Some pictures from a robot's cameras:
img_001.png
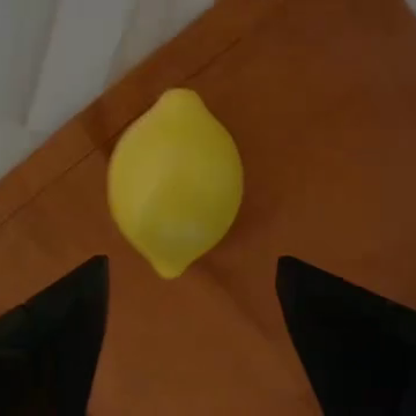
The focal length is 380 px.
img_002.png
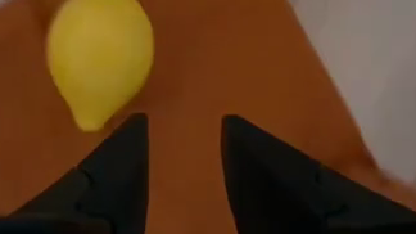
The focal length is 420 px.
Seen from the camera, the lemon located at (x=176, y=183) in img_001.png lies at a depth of 10.6 centimetres.
